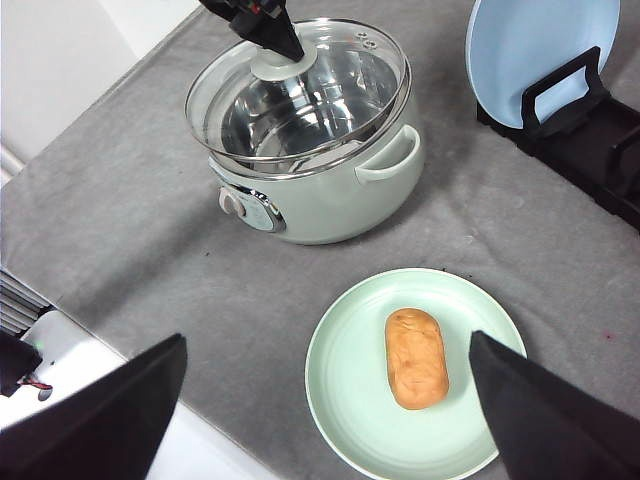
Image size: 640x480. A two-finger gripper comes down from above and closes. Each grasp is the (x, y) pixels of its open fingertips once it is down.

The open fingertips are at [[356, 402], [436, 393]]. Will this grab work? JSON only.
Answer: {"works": false, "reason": "finger_hits_object"}

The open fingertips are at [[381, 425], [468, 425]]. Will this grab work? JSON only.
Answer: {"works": false, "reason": "slips"}

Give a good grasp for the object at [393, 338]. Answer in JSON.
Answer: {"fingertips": [[378, 364], [457, 357]]}

